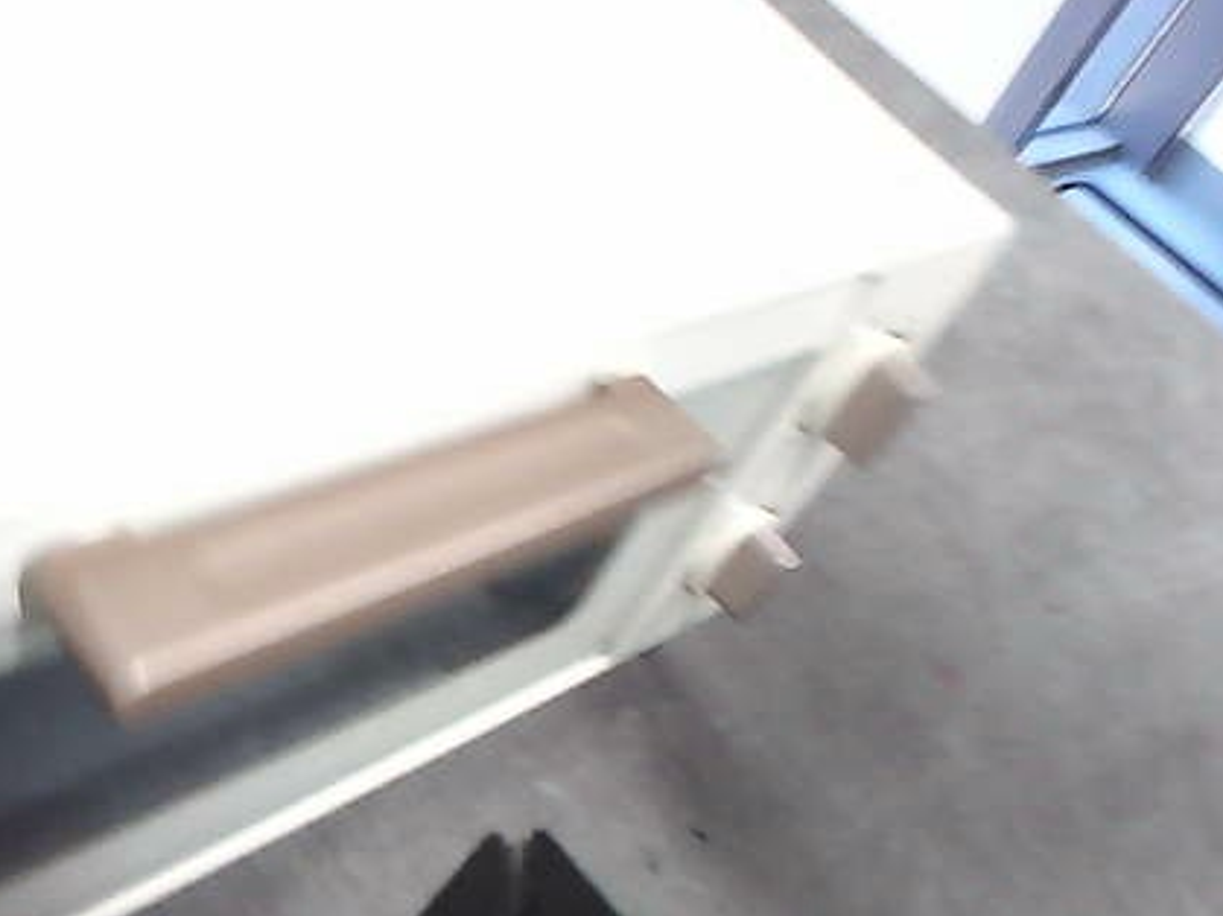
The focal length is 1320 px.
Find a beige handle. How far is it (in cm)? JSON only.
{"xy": [170, 614], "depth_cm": 19.2}
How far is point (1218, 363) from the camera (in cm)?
84.5
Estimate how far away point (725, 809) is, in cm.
46.0
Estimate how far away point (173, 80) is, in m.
0.26
